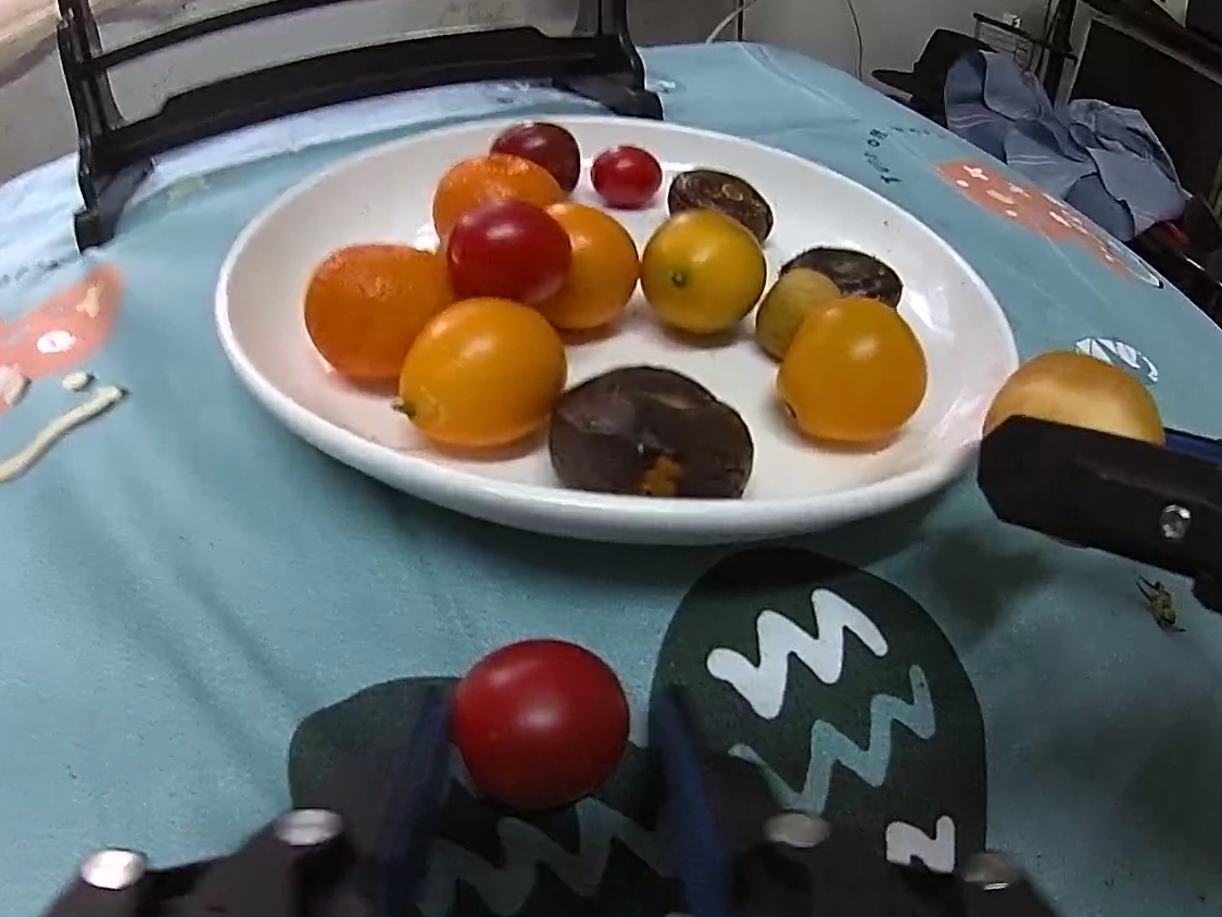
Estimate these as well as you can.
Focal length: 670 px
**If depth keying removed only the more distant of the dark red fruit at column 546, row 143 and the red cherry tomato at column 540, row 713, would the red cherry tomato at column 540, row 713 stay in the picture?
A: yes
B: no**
A

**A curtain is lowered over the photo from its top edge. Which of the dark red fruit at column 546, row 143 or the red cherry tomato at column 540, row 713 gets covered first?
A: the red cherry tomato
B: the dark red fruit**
B

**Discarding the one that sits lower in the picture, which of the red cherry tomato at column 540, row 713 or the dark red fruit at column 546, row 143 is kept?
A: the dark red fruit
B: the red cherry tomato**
A

